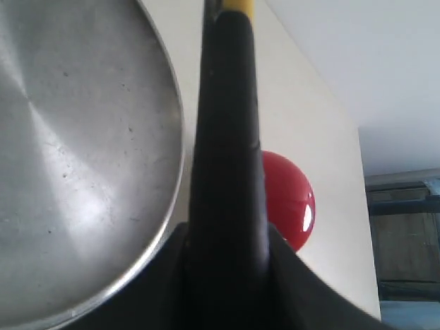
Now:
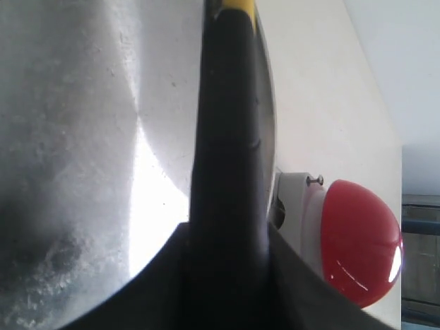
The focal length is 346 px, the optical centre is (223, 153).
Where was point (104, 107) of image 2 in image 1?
out of view
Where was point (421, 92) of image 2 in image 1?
[358, 73]
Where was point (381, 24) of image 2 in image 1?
[303, 14]
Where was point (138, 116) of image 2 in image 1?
[29, 102]
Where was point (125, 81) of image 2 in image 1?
[10, 73]
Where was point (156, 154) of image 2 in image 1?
[52, 134]
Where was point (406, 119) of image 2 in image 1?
[353, 100]
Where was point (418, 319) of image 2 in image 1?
[412, 296]
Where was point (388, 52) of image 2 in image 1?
[317, 39]
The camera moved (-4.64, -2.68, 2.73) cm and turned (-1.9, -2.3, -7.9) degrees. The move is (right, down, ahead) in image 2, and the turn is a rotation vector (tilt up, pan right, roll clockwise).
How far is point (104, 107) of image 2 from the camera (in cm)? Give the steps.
Same point in image 1: out of view, so can't triangulate
Estimated depth ≈ 12.7 cm
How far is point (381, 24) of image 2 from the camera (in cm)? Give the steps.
Same point in image 1: (303, 14)
Lens distortion: small
With the camera's turn undone = (303, 14) rotated by (1.9, 2.3, 7.9) degrees = (339, 13)
Parallax in x = 339 - 381 = -42 px
Pixels from centre = 339 - 223 = 116 px
Depth = (focal length × move right - pixels from centre × move ahead) / parallax = (346 × (-4.64) - 116 × 2.73) / (-42) = (-1605.44 - 316.68) / (-42) = -1922.12 / (-42) = 45.8 cm
